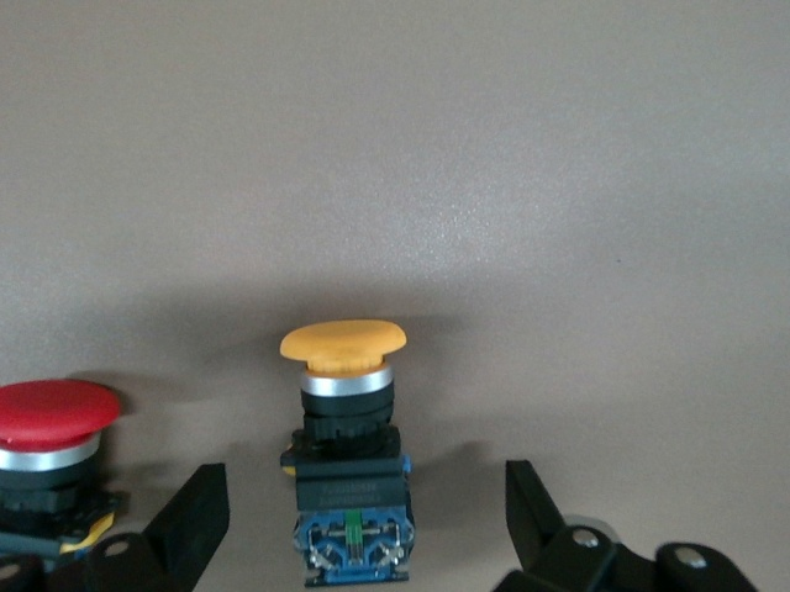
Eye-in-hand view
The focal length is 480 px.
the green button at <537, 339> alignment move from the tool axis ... No green button in view
